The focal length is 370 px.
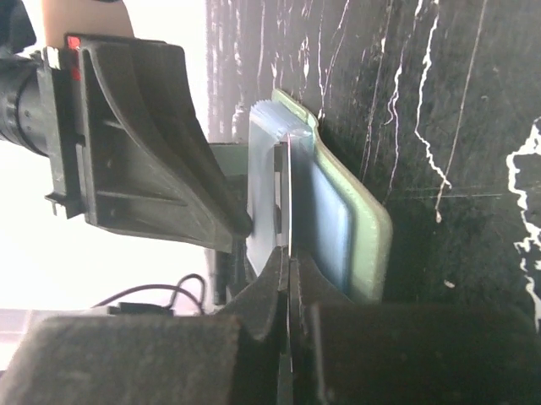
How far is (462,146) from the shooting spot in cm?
8.5

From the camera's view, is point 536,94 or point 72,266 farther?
point 72,266

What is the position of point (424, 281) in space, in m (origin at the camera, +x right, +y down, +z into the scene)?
(0.044, 0.023, 0.102)

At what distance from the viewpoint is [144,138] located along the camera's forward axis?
19.1 centimetres

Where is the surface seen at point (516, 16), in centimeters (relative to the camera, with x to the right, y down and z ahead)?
(4.9, -3.8, 7.0)

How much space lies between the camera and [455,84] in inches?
3.41

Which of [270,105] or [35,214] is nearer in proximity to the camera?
[270,105]

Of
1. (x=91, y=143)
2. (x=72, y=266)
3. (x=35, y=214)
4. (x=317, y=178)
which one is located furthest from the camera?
(x=72, y=266)

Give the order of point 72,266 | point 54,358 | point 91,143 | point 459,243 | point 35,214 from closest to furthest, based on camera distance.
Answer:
1. point 54,358
2. point 459,243
3. point 91,143
4. point 35,214
5. point 72,266

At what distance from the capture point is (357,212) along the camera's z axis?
117 millimetres

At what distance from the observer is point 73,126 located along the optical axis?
202 mm

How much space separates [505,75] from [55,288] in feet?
2.741

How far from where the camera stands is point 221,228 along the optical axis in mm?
204

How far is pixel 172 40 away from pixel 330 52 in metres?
0.522

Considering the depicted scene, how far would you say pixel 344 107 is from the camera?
143 mm

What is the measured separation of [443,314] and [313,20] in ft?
0.531

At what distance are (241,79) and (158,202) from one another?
0.170m

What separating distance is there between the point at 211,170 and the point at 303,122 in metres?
0.067

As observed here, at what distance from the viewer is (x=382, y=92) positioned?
11.8cm

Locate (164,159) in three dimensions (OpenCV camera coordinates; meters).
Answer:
(-0.055, -0.022, 0.195)

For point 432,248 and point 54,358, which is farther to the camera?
point 432,248

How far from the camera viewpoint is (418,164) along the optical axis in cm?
10.2

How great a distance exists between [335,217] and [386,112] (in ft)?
0.126
